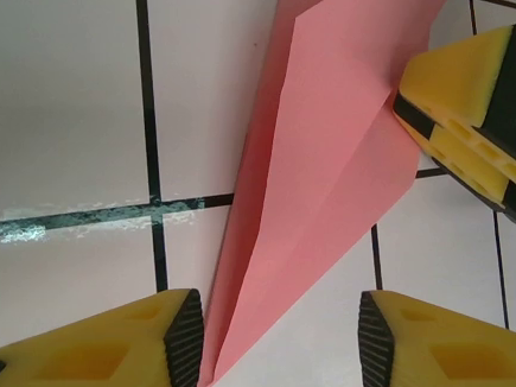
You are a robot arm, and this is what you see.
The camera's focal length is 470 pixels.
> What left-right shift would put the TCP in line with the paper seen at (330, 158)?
Roughly 2.1 cm right.
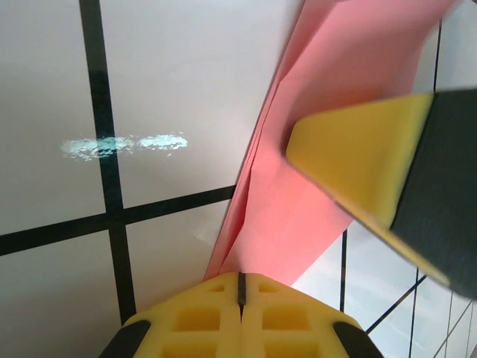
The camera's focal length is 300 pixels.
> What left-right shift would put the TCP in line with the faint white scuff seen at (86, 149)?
Roughly 3.4 cm left.
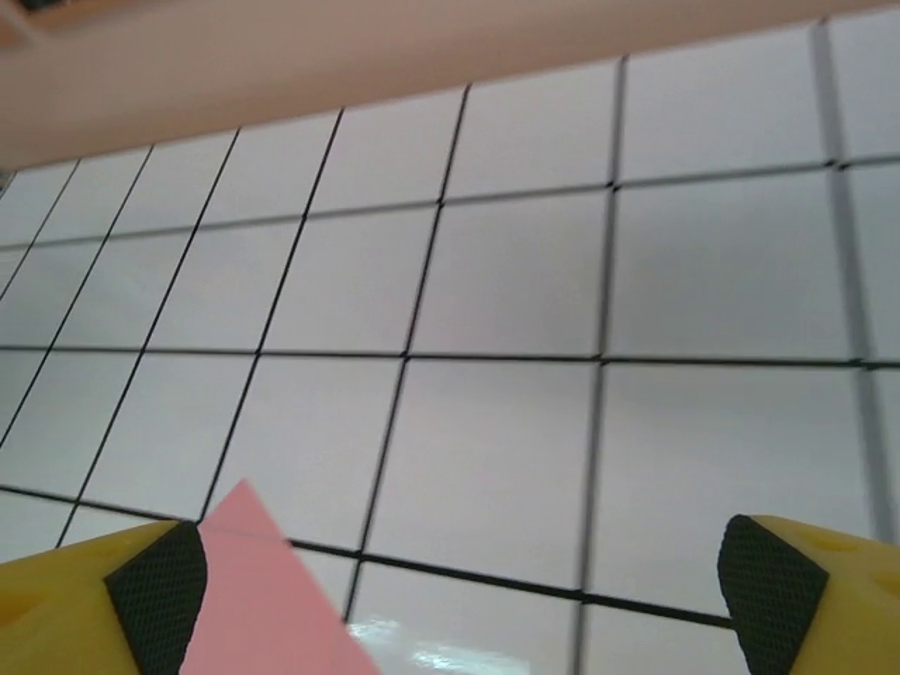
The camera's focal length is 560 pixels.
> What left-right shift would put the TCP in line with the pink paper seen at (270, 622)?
Roughly 8.5 cm left.
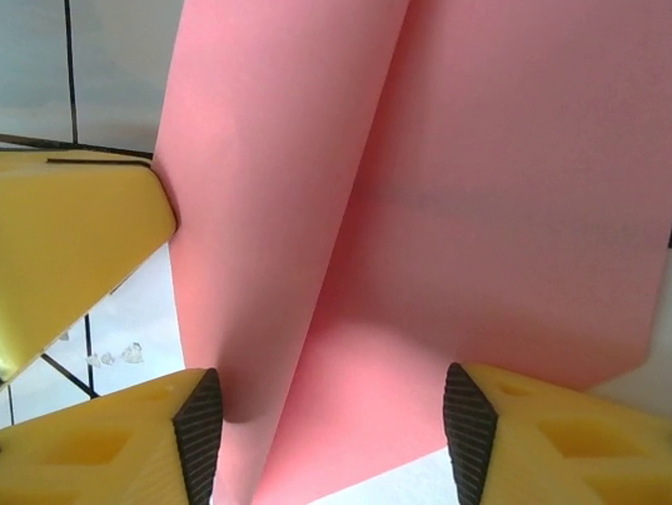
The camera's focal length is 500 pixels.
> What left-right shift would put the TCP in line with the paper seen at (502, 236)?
Roughly 2.9 cm right.
